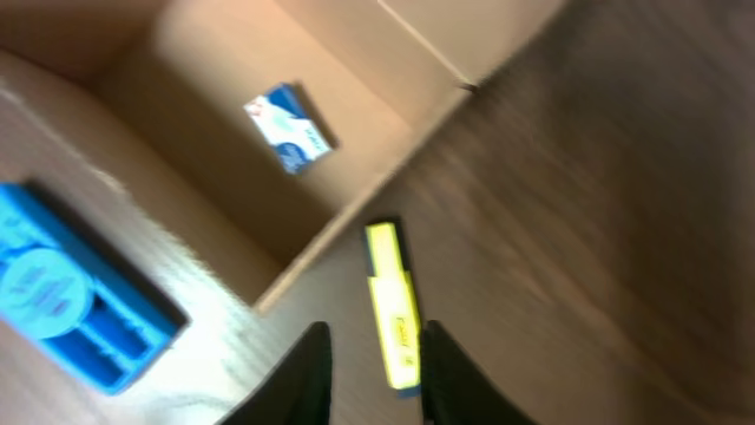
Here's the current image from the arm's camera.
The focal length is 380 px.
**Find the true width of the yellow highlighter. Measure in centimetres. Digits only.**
2.6

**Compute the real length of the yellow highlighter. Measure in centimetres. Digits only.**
11.9

